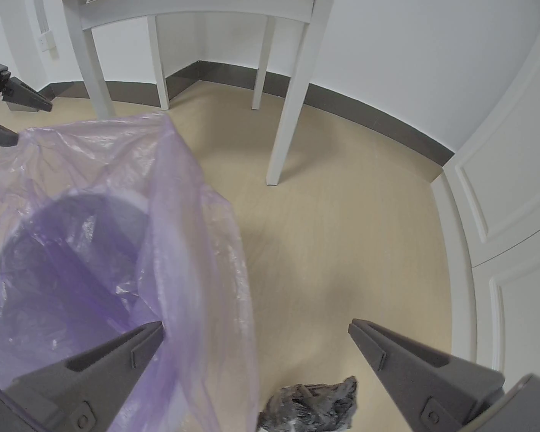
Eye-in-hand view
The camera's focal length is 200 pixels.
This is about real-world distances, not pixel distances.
The vector from the spot at pixel 413,147 to the spot at pixel 392,77 has a length of 33.6 cm.
The depth at the spot at pixel 402,259 is 45.3 cm.
distance from the spot at pixel 402,259 to the spot at pixel 283,98 is roughly 74.2 cm
